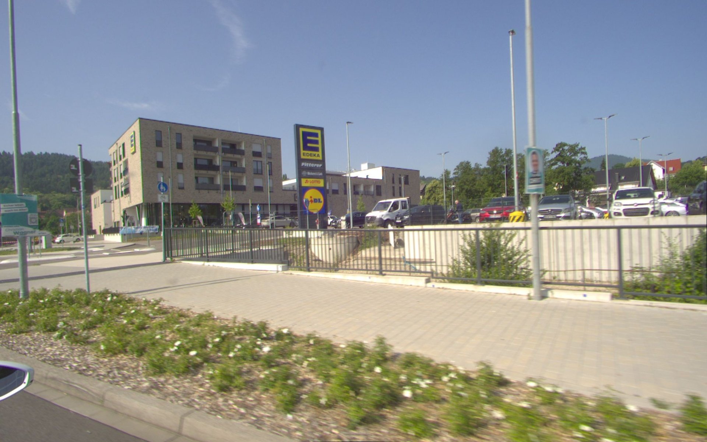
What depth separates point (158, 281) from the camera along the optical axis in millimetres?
10067

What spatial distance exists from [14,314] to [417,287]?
743 cm

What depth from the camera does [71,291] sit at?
842cm

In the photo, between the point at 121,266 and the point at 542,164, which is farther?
the point at 121,266

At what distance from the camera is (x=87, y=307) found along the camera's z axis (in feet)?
22.9

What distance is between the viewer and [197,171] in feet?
196

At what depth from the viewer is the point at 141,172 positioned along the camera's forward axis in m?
54.7

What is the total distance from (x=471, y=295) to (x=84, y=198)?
8.58 meters

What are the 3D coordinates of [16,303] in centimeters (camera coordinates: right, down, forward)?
(-619, 133, 662)

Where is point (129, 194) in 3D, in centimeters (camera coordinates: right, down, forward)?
(-3809, -538, 6129)

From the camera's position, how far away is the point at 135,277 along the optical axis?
1062 centimetres

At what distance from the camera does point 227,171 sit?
206ft

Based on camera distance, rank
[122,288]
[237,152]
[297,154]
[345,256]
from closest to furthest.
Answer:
[122,288]
[345,256]
[297,154]
[237,152]

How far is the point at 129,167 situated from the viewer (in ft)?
208

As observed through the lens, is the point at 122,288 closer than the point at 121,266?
Yes

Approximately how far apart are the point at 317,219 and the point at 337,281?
17737 mm

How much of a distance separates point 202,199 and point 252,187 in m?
9.23

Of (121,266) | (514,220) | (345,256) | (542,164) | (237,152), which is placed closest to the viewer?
(542,164)

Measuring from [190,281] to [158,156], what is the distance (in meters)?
53.7

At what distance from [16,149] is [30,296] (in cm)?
299

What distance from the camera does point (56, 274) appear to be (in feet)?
37.7

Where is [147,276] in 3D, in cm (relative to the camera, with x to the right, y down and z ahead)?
(-624, 140, 1090)

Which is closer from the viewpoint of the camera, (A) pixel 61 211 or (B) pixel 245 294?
(B) pixel 245 294
